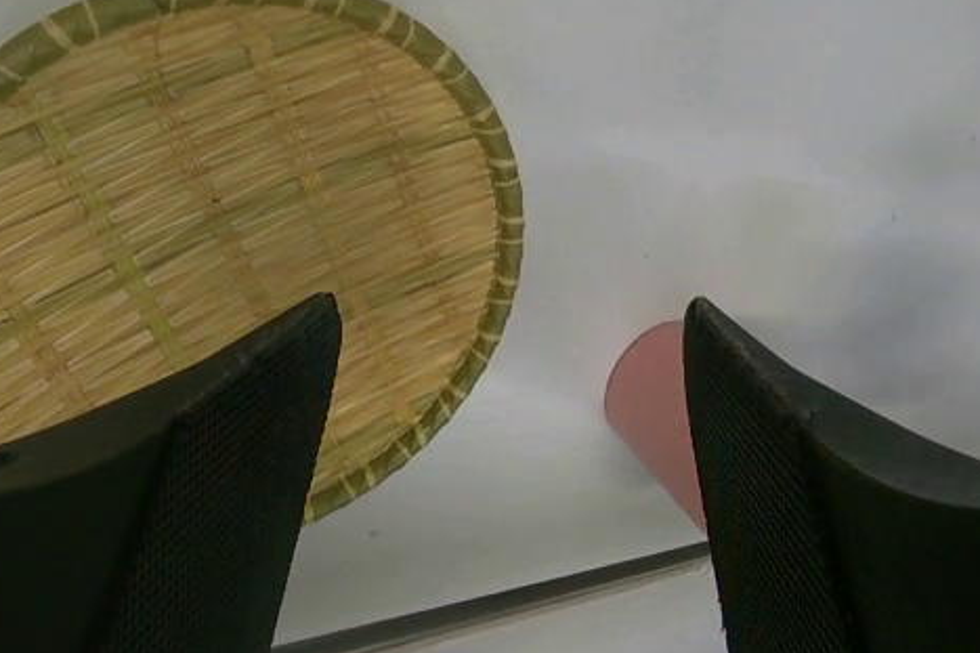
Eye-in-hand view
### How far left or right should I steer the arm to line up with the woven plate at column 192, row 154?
left: 88 mm

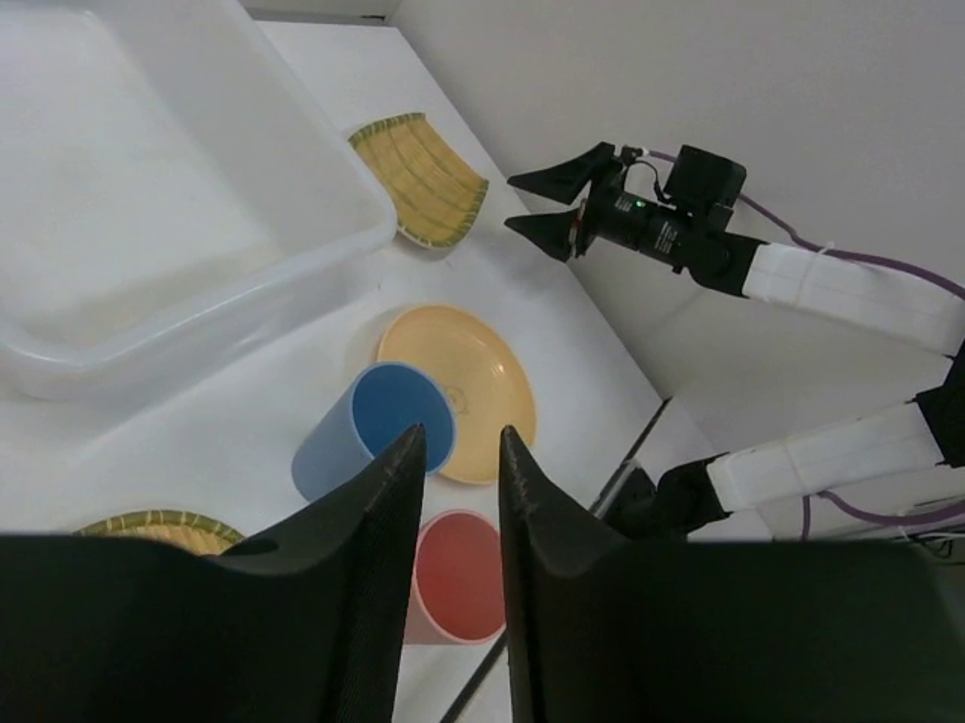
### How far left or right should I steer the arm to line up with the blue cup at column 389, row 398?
left: 67 mm

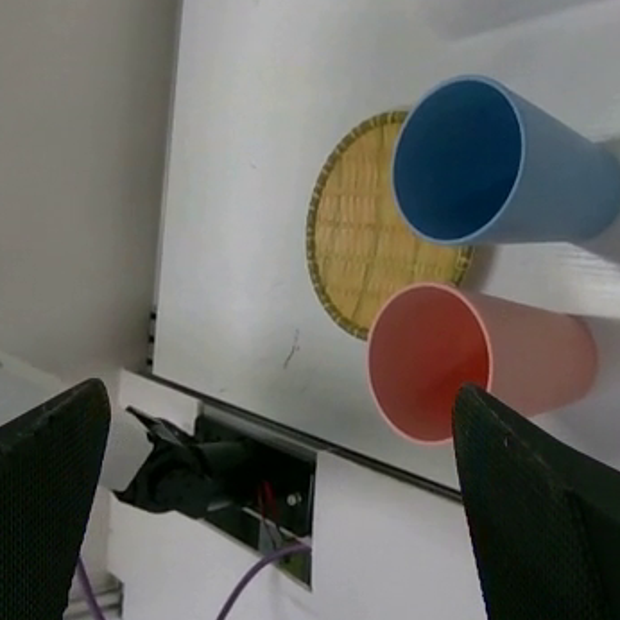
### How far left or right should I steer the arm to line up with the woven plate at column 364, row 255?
right: 51 mm

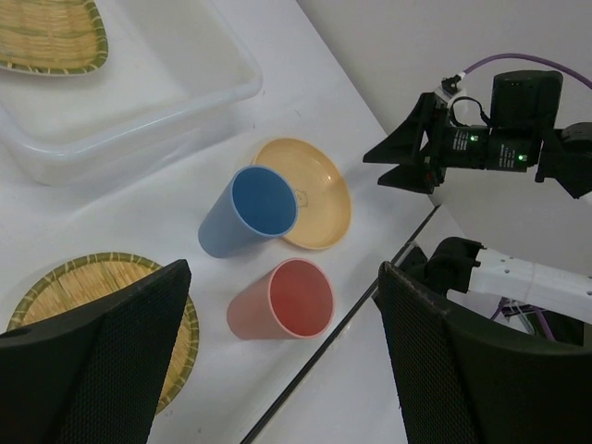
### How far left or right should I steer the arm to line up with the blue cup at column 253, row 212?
left: 50 mm

